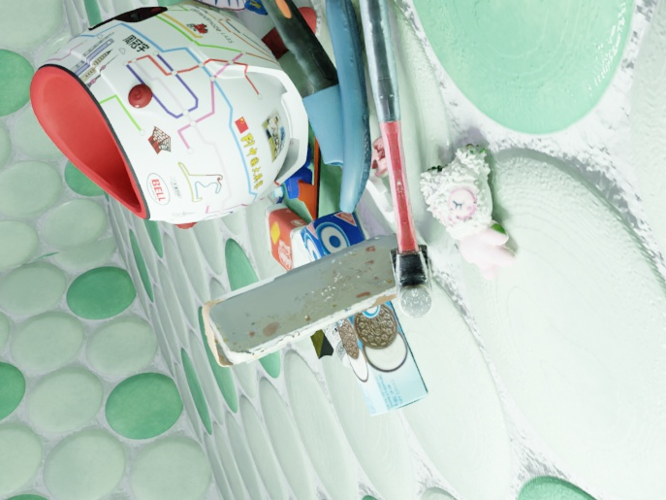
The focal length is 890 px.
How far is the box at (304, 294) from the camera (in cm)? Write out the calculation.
Opposite edges: (207, 340), (403, 263)
Physical size ≈ 21.0 cm
Size in the image = √((403 - 207)² + (340 - 263)²) = 211 px
Depth = focal length · physical size / size in the image = 890 · 21.0 / 211 = 88.6 cm
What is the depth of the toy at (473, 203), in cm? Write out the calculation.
Opposite edges: (456, 149), (491, 278)
Physical size ≈ 10.9 cm
Size in the image = √((491 - 456)² + (278 - 149)²) = 134 px
Depth = focal length · physical size / size in the image = 890 · 10.9 / 134 = 72.4 cm
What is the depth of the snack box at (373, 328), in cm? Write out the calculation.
Opposite edges: (317, 218), (395, 410)
Physical size ≈ 23.3 cm
Size in the image = √((395 - 317)² + (410 - 218)²) = 207 px
Depth = focal length · physical size / size in the image = 890 · 23.3 / 207 = 100.2 cm
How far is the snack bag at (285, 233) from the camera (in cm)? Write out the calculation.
Opposite edges: (292, 210), (277, 263)
Physical size ≈ 7.5 cm
Size in the image = √((292 - 277)² + (263 - 210)²) = 55 px
Depth = focal length · physical size / size in the image = 890 · 7.5 / 55 = 121.4 cm
